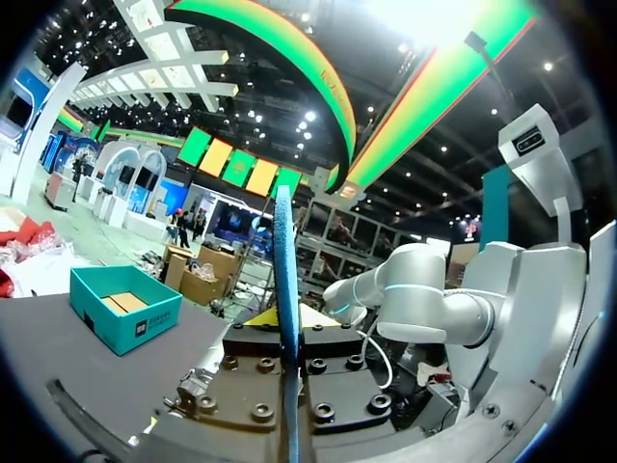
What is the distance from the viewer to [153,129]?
20.924 ft

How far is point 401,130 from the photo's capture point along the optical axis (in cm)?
397.9

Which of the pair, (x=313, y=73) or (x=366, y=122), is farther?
(x=366, y=122)

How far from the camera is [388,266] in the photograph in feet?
1.186

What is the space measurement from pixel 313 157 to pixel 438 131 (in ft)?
14.209

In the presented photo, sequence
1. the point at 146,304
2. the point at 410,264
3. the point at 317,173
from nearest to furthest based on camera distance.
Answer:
1. the point at 410,264
2. the point at 146,304
3. the point at 317,173

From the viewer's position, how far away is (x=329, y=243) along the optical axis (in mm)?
2312

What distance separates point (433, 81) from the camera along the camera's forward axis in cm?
239.5

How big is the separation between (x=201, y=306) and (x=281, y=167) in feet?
18.060

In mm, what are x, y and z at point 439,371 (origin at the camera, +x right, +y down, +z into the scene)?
(1409, 1438, 1305)

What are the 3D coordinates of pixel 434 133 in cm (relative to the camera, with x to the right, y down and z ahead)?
(360.1, -256.0, 413.9)

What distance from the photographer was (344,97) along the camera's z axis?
4239 millimetres

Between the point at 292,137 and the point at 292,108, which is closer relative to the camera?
the point at 292,108

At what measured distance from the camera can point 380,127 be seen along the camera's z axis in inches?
167.96

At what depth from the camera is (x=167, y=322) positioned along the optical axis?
58.0 cm

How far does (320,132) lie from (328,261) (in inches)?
187.19

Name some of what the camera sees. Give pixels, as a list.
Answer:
- insole [284,280]

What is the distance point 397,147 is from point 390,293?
5279mm
